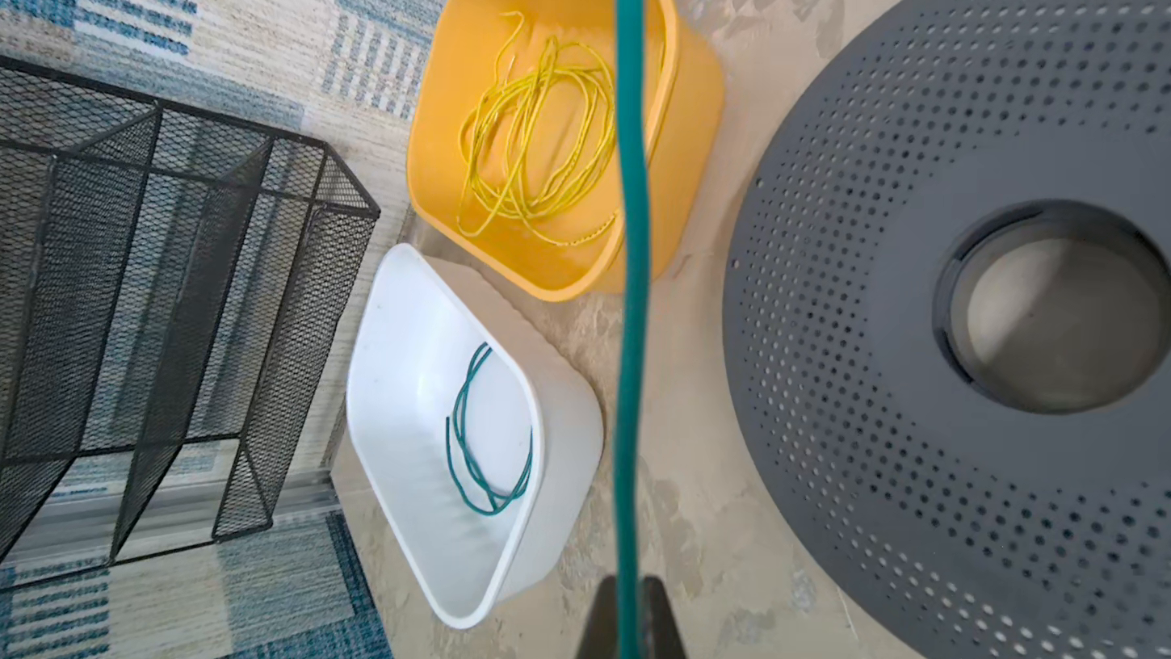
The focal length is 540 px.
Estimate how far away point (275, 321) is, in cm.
51.9
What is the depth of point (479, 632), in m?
0.413
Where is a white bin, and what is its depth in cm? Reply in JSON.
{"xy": [411, 331], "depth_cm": 46.5}
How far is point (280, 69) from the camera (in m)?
0.457
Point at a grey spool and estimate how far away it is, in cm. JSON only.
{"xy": [1164, 564], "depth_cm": 12.7}
